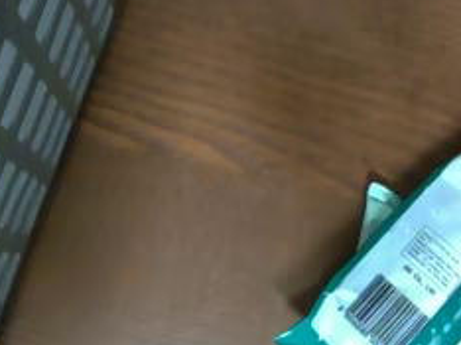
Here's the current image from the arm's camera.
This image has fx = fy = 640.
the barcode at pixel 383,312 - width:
0.04 metres
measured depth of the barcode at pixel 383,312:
0.34 metres
